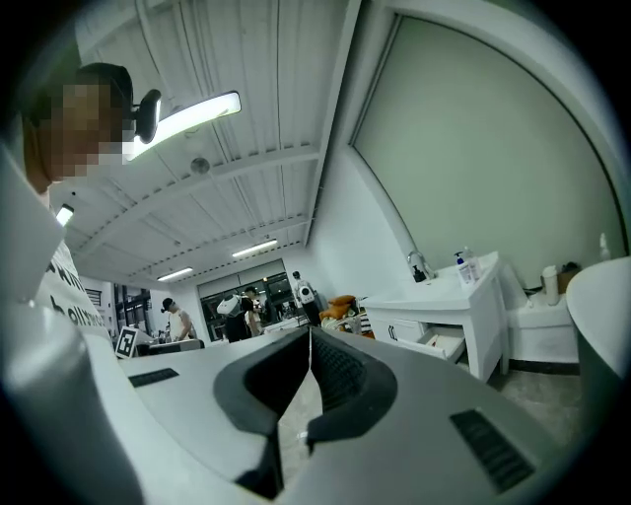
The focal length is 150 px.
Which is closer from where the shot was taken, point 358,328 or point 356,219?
point 358,328

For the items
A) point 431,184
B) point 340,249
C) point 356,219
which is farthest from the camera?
point 340,249

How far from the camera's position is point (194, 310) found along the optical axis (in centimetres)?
409.6

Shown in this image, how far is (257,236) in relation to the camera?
342.7cm

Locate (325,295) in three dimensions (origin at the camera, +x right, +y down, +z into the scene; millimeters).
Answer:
(388, 1233, 4550)

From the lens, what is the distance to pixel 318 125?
155.1 centimetres

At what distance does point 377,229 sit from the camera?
60.96 inches

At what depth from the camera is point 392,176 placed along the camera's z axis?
1274 mm

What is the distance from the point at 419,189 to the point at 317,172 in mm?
1549

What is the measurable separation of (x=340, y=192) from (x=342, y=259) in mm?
1240

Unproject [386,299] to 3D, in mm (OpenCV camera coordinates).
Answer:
(558, 330, 1044)

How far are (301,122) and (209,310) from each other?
218.29 inches

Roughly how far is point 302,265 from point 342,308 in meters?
2.376

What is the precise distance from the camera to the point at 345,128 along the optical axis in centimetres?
140.4

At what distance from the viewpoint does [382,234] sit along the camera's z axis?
1492 millimetres

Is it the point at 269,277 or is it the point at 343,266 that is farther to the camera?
the point at 269,277

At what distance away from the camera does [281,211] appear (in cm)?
321.2
